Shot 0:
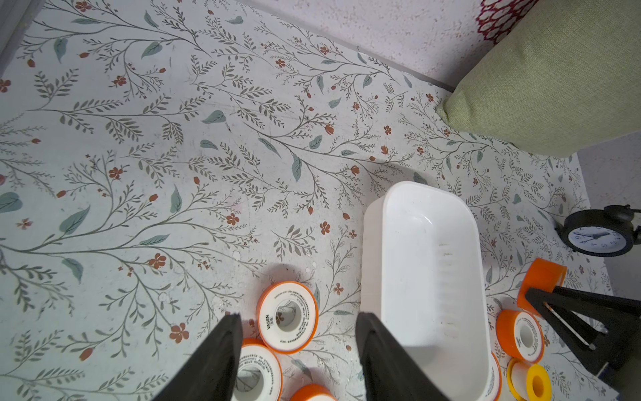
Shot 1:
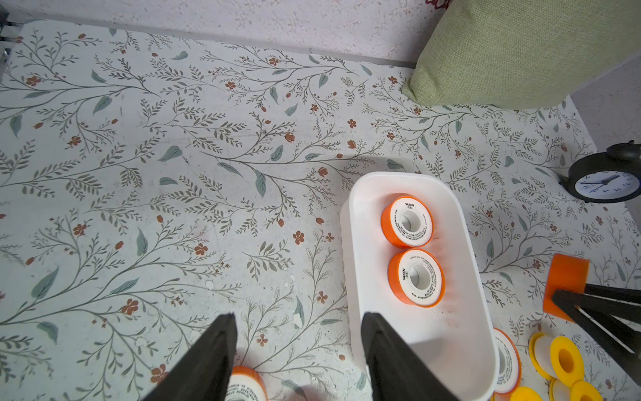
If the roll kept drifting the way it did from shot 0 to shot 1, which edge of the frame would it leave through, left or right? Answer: right
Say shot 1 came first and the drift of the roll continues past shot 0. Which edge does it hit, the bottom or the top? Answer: the bottom
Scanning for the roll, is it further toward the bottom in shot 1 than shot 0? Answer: no
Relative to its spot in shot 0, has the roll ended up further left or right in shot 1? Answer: right
